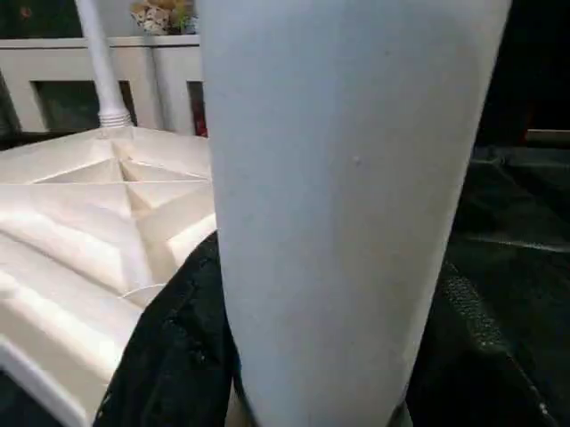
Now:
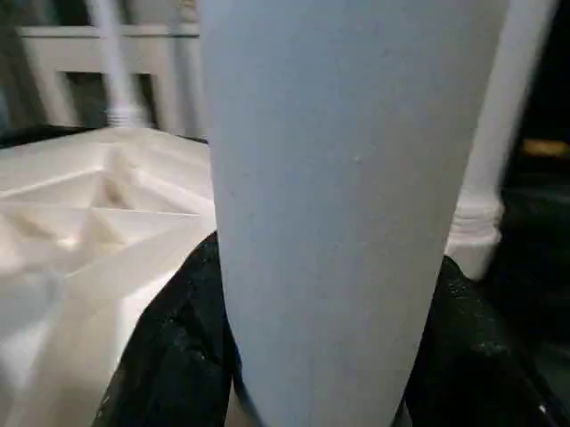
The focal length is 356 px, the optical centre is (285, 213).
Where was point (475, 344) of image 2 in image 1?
on the gripper
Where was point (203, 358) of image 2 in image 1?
on the gripper
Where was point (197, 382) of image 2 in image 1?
on the gripper
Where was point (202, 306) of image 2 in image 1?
on the gripper
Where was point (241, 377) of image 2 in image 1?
on the gripper
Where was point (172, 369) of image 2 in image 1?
on the gripper
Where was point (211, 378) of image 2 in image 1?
on the gripper
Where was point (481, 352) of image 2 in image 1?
on the gripper
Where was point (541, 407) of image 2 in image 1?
on the gripper
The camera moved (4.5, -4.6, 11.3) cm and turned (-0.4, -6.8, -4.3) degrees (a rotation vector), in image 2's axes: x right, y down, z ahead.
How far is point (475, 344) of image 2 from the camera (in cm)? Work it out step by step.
In image 1: it moves with the camera, so can't triangulate
Estimated depth ~ 6.2 cm
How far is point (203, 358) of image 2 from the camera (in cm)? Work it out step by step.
In image 1: it moves with the camera, so can't triangulate
Estimated depth ~ 6.8 cm
